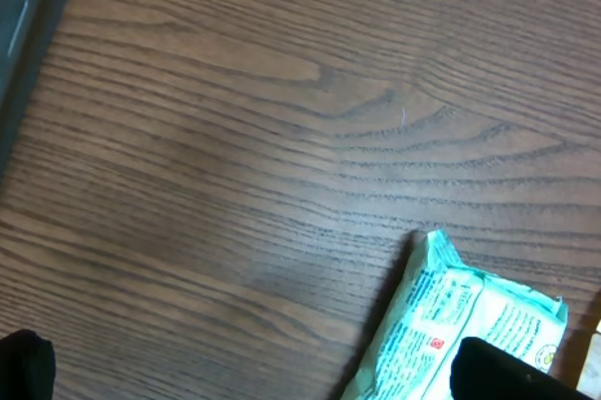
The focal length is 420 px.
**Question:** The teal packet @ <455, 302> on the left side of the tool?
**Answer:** No.

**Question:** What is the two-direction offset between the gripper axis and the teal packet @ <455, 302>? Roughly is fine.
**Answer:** 9 cm to the right; 5 cm down.

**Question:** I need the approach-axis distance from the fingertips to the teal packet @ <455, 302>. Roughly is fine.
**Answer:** 8 cm.

